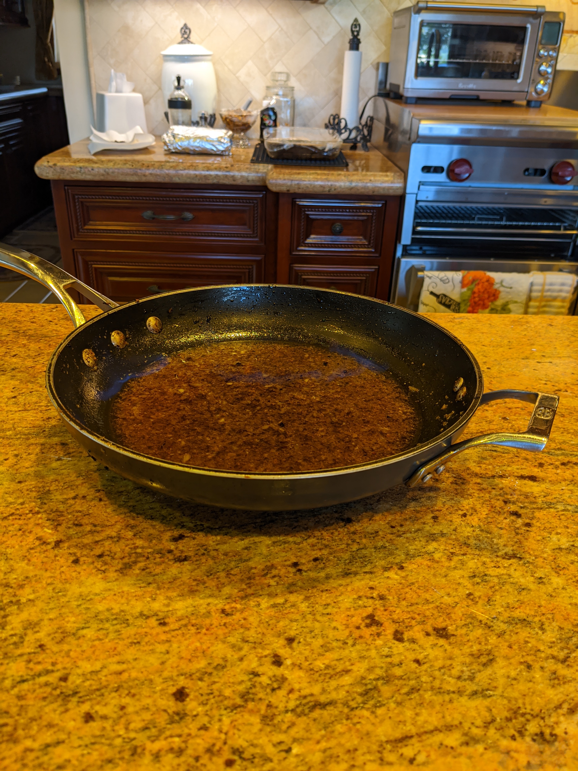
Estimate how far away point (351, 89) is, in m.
2.05
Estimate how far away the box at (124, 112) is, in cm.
207.3
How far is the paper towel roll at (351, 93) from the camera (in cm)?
207.7
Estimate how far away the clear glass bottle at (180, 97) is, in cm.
199.6
